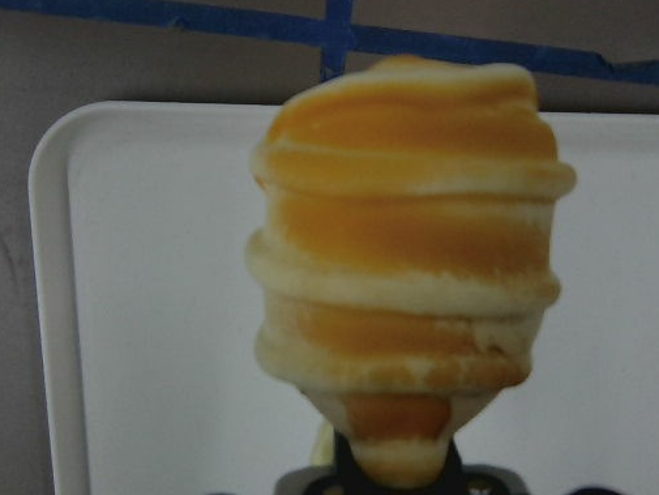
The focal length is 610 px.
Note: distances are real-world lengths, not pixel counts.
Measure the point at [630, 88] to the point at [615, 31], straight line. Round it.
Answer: I get 2 centimeters.
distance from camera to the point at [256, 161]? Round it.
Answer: Maybe 12 centimeters.
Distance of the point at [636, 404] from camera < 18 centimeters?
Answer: No
